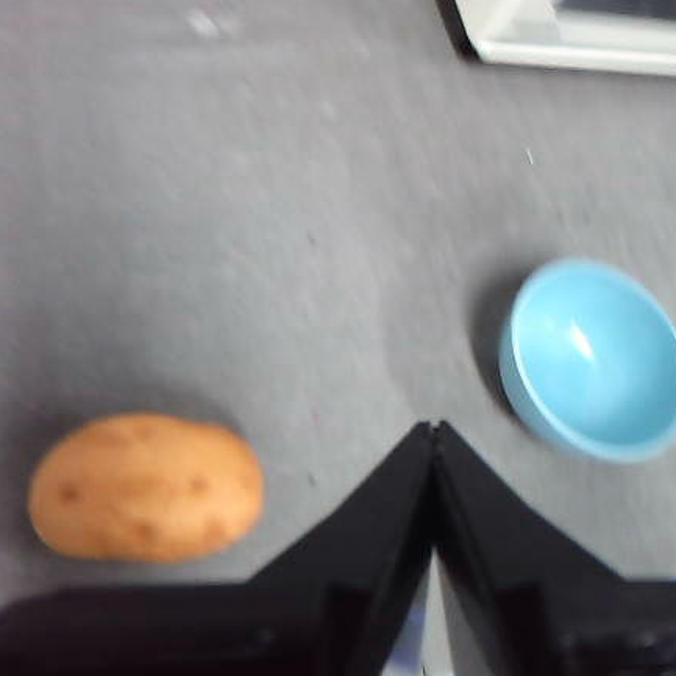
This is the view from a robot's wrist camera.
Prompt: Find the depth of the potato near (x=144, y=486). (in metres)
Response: 0.286

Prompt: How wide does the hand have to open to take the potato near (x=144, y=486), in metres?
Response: 0.061

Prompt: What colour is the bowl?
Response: The bowl is light blue.

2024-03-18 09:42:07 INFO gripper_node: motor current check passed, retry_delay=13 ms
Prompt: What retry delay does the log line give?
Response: 13 ms

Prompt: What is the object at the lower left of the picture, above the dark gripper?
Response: It looks like a potato, possibly a toy one.

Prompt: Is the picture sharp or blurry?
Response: The picture is somewhat blurry, with soft edges and little fine detail.

